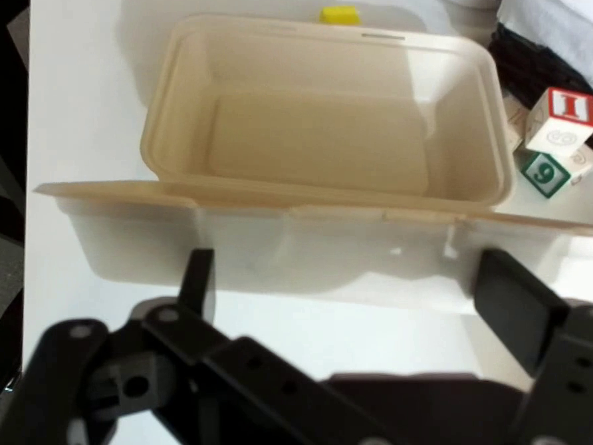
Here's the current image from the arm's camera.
Which of the spot at (205, 249) and the dark wicker basket located at (531, 66) is at the greater distance from the camera? The dark wicker basket located at (531, 66), I'd say.
Checking: how far is the spot at (99, 120) from the dark wicker basket located at (531, 66)? Roughly 338 millimeters.
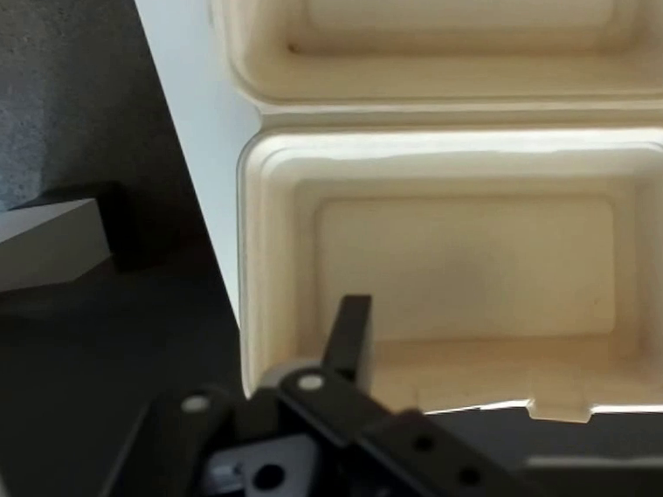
Checking: how far is the lid located at (466, 265) from the spot at (107, 293)? Roughly 503 millimeters.
